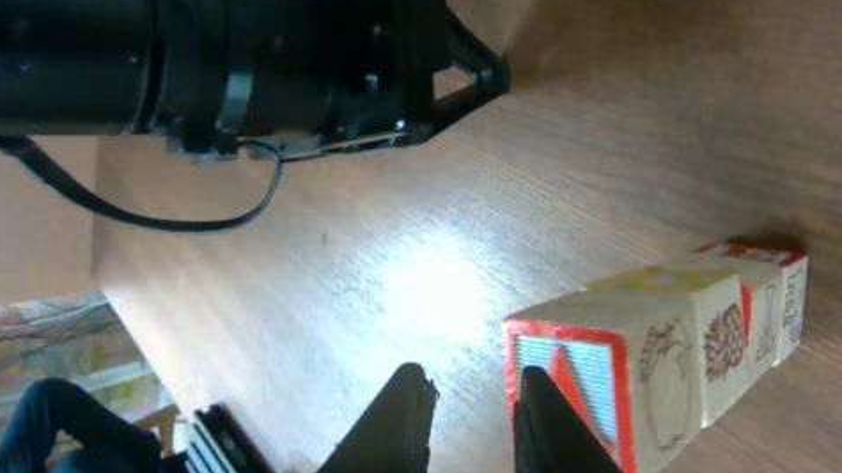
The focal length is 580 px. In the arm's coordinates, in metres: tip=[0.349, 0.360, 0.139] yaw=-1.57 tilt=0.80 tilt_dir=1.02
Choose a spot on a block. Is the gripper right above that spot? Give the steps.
Block: pixel (759, 263)
Going straight down, the gripper lands at: (541, 359)
Error right in the image ~ 0.014 m
Error up in the image ~ 0.007 m
Image right, in the arm's axes = (cos(yaw), sin(yaw)) = (cos(-1.57), sin(-1.57)) = (0.001, -1.000)
Image up, in the arm's axes = (-sin(yaw), cos(yaw)) = (1.000, 0.001)
Move = error right * image right + error up * image up = 0.014 * (0.001, -1.000) + 0.007 * (1.000, 0.001) = (0.007, -0.014) m
New position = tip + move = (0.349, 0.360) + (0.007, -0.014) = (0.356, 0.346) m
Length of the move = sqrt(0.007**2 + (-0.014)**2) = 0.016 m
Lined up (within 0.02 m)? 0.016 < 0.02, so yes
